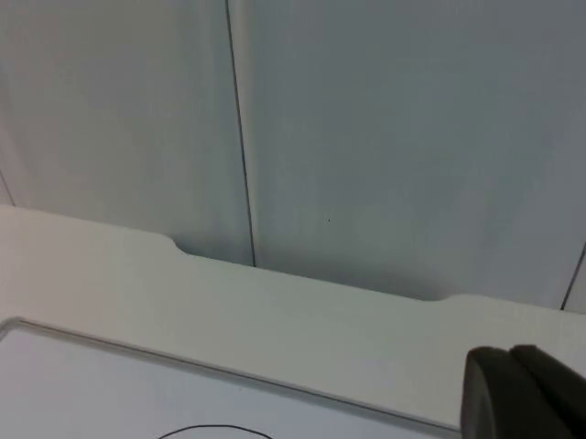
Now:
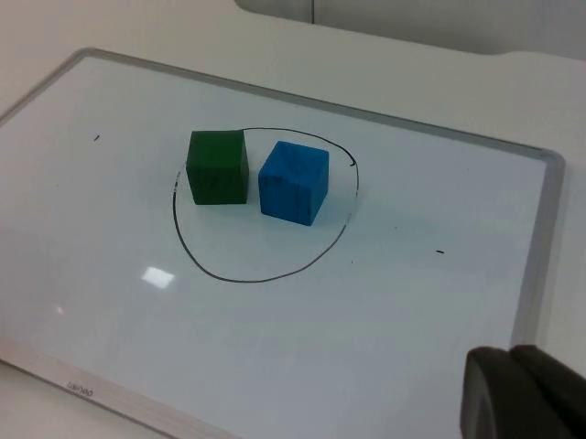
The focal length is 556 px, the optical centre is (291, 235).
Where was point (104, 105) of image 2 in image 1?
[28, 402]
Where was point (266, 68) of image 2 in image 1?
[207, 334]
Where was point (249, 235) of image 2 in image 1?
out of view
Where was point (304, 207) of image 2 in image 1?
out of view
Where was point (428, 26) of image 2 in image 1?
[369, 270]
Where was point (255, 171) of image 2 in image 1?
out of view
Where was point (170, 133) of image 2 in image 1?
out of view
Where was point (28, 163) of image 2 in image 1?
out of view
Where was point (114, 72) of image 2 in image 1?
[42, 352]
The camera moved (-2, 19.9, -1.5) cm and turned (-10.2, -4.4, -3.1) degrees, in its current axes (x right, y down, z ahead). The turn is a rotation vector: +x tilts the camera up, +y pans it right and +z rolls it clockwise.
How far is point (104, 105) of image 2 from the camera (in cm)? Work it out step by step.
Same point in image 1: (28, 402)
Lens distortion: small
Without the rotation = (28, 402) rotated by (10.2, 4.4, 3.1) degrees = (81, 283)
Disparity in y = 283 - 105 = 178 px
Pixels from centre = 283 - 235 = 48 px
Depth = (focal length * move down - pixels from centre * move ahead) / disparity = (556 * 19.9 - 48 * (-1.5)) / 178 = (11064.4 - (-72)) / 178 = 11136.4 / 178 = 62.6 cm
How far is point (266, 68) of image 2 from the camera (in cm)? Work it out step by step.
Same point in image 1: (207, 334)
Lens distortion: small
Without the rotation = (207, 334) rotated by (10.2, 4.4, 3.1) degrees = (249, 230)
Disparity in y = 230 - 68 = 162 px
Pixels from centre = 230 - 235 = -5 px
Depth = (focal length * move down - pixels from centre * move ahead) / disparity = (556 * 19.9 - (-5) * (-1.5)) / 162 = (11064.4 - 7.5) / 162 = 11056.9 / 162 = 68.3 cm
